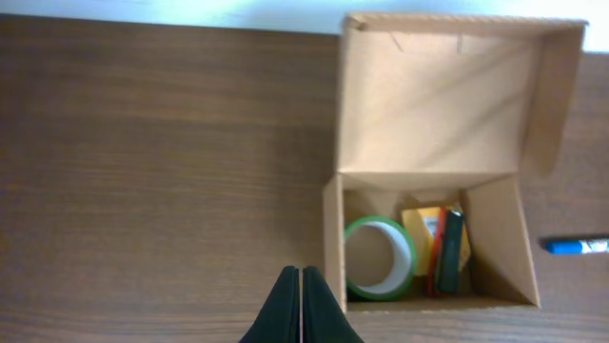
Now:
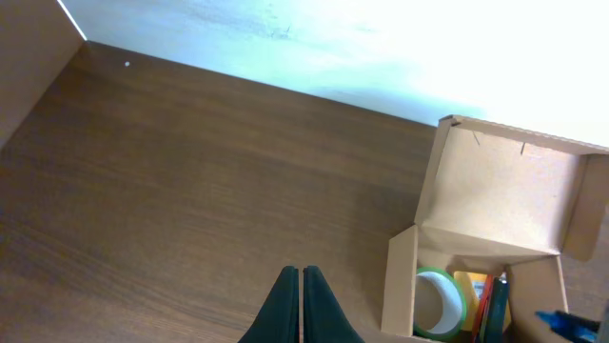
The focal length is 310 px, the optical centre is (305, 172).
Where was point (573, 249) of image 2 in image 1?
[534, 159]
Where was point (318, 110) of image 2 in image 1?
[213, 45]
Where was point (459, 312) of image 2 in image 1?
[408, 260]
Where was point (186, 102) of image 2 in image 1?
[34, 68]
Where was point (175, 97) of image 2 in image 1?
[18, 64]
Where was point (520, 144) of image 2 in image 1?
[454, 38]
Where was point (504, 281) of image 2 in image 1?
[459, 212]
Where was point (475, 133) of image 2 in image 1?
[393, 36]
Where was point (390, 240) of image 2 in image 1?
[323, 191]
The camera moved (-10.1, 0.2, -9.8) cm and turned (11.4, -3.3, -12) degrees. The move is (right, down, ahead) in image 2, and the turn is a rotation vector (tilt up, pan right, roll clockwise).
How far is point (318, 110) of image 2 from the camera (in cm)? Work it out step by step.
Match in image 1: (213, 45)
Lens distortion: small
With the camera's turn undone = (213, 45) rotated by (-11.4, 3.3, 12) degrees = (257, 100)
Disparity in x = 257 − 318 = -61 px
Pixels from centre = 257 − 305 = -48 px
Depth = (focal length × move right − pixels from centre × move ahead) ÷ disparity = (310 × (-10.1) − (-48) × (-9.8)) ÷ (-61) = (-3131 − 470.4) ÷ (-61) = -3601.4 ÷ (-61) = 59.0 cm
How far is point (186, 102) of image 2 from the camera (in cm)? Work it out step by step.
Match in image 1: (34, 68)
Lens distortion: small
With the camera's turn undone = (34, 68) rotated by (-11.4, 3.3, 12) degrees = (97, 90)
Disparity in x = 97 − 186 = -89 px
Pixels from centre = 97 − 305 = -208 px
Depth = (focal length × move right − pixels from centre × move ahead) ÷ disparity = (310 × (-10.1) − (-208) × (-9.8)) ÷ (-89) = (-3131 − 2038.4) ÷ (-89) = -5169.4 ÷ (-89) = 58.1 cm
